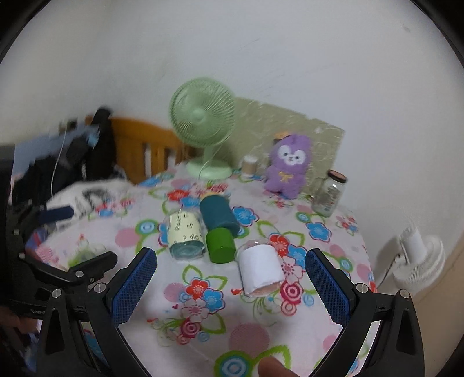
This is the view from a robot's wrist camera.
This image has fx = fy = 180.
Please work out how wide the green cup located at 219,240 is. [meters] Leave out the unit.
0.05
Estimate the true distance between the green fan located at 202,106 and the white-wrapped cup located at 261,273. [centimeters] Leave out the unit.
44
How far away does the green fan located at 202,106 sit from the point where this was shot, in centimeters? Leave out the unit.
45
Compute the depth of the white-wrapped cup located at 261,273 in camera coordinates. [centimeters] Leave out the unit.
24
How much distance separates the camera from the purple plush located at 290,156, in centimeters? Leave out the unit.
55
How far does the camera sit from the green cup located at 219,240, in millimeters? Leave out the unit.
301
